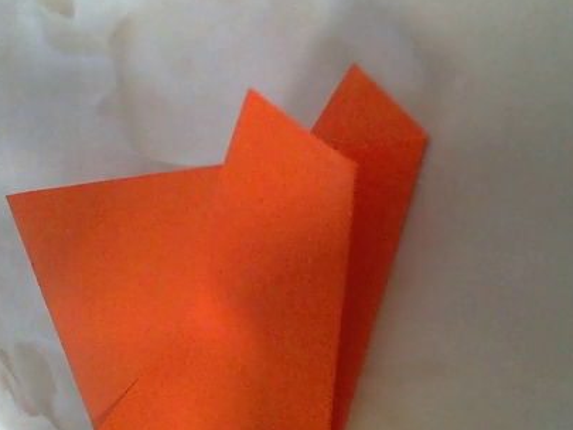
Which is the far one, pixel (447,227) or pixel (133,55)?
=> Pixel (133,55), it's more distant.
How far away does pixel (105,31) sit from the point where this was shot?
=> I'd estimate 9.6 centimeters.
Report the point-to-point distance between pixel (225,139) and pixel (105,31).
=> 3.3 centimeters
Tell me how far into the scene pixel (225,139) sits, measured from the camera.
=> That's 8.2 centimeters.
